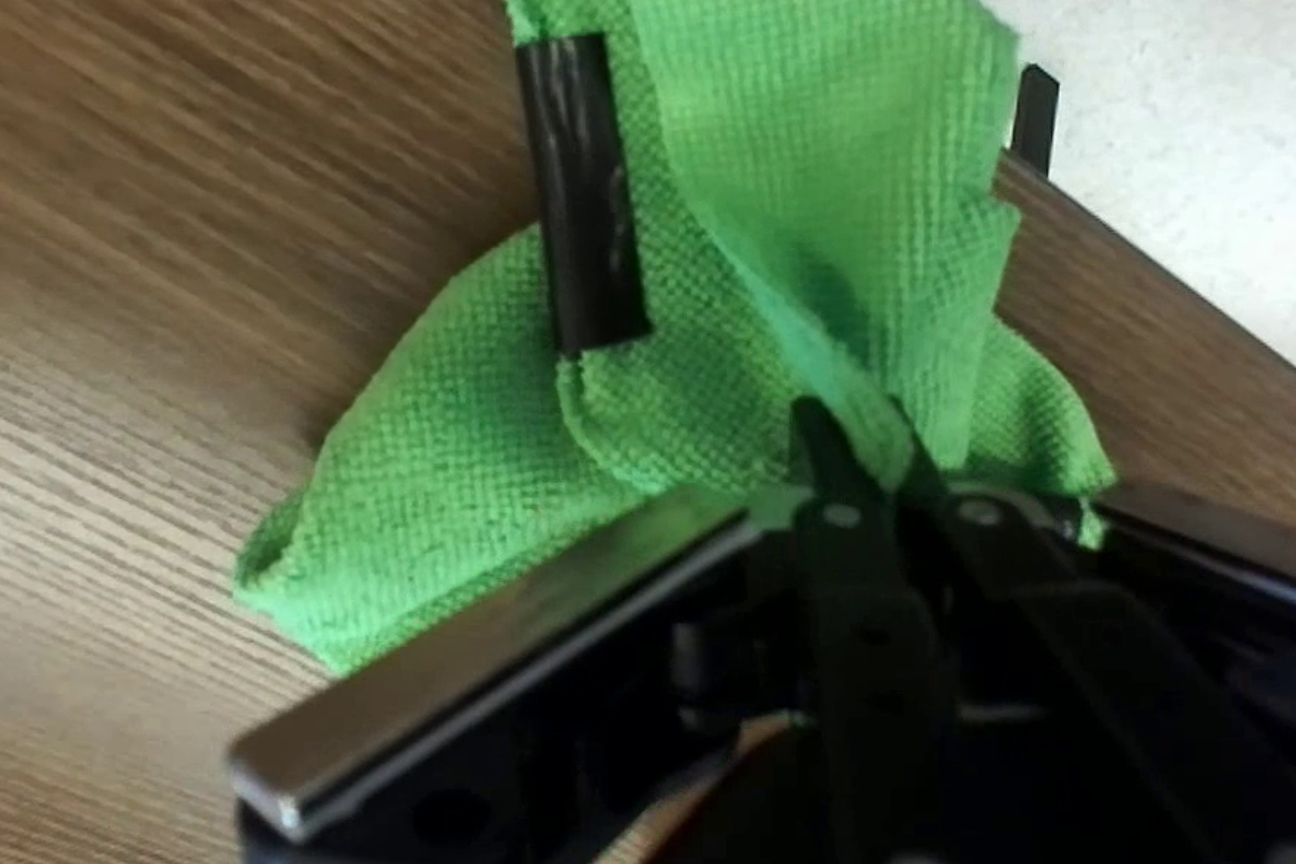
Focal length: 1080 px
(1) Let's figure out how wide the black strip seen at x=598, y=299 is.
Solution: 1.5 cm.
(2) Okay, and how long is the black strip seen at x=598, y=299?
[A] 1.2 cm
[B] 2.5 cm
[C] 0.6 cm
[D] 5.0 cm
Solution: D
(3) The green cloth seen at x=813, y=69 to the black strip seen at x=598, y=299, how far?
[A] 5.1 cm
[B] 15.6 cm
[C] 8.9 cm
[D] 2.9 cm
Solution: A
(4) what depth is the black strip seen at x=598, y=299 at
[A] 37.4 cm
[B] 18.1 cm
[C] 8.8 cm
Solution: B
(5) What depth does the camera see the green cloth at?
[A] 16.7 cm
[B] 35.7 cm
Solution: A
